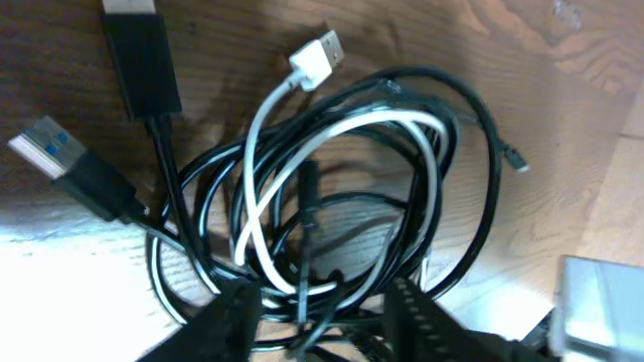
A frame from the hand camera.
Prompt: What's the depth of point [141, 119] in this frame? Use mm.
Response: 97

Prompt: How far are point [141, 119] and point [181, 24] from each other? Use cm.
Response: 3.3

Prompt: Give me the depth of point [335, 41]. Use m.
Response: 0.132

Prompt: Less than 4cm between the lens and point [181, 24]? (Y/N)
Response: N

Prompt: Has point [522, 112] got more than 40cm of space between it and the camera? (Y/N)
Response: N

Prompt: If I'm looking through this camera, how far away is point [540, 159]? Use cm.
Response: 38.0

